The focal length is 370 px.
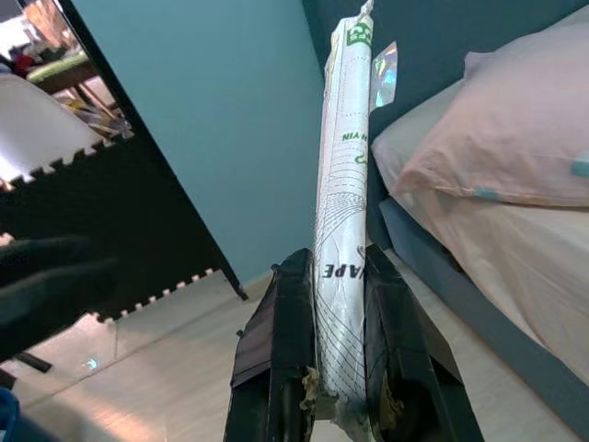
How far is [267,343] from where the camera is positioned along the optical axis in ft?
0.221

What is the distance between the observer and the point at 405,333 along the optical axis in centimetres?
6.7

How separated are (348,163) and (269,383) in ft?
0.213

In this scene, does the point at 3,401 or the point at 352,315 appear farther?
the point at 3,401

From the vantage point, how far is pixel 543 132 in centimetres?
39.0

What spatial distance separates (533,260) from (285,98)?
1.965 ft

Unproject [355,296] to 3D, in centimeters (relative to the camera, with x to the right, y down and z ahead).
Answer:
(1.3, 1.8, 8.3)

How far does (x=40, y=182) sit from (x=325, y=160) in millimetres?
1031

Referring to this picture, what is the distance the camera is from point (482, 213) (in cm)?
47.8

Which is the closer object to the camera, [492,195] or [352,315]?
[352,315]

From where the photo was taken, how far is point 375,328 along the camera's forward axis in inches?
2.84

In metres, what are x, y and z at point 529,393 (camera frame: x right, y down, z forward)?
(0.435, 0.331, 0.696)

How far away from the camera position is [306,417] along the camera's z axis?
62 millimetres

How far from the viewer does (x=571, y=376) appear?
0.467 m

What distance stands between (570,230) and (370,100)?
1.271ft

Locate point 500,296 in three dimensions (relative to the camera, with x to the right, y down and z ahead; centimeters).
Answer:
(27.9, 10.9, 51.1)

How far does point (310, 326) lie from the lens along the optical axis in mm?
69

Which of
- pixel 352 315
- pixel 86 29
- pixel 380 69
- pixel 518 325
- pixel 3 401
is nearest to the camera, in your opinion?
pixel 352 315

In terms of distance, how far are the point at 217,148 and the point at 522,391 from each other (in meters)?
0.790

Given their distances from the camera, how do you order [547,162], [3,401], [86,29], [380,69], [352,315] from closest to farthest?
[352,315]
[380,69]
[547,162]
[86,29]
[3,401]

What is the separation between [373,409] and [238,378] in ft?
0.089

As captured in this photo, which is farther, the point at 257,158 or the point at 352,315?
the point at 257,158

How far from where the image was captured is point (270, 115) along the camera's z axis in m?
0.850
